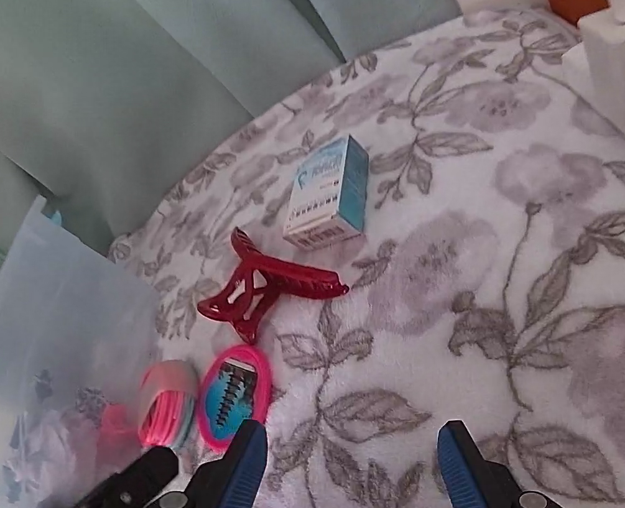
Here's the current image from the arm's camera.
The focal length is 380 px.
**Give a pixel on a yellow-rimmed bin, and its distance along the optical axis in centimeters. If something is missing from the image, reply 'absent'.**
absent

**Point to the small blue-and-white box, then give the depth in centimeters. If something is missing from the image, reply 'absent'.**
[329, 193], 23 centimetres

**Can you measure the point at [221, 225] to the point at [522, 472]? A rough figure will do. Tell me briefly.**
approx 31 centimetres

